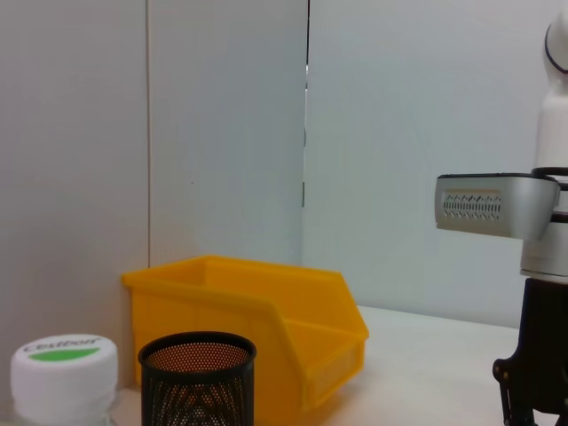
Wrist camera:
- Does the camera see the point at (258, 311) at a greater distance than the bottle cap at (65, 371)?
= Yep.
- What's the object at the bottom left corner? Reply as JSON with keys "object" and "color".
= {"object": "bottle cap", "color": "white"}
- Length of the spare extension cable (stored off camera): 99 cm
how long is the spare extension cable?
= The spare extension cable is 99 cm long.
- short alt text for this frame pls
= Desk items beside a robot arm
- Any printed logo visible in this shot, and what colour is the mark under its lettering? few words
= Yes, a green mark
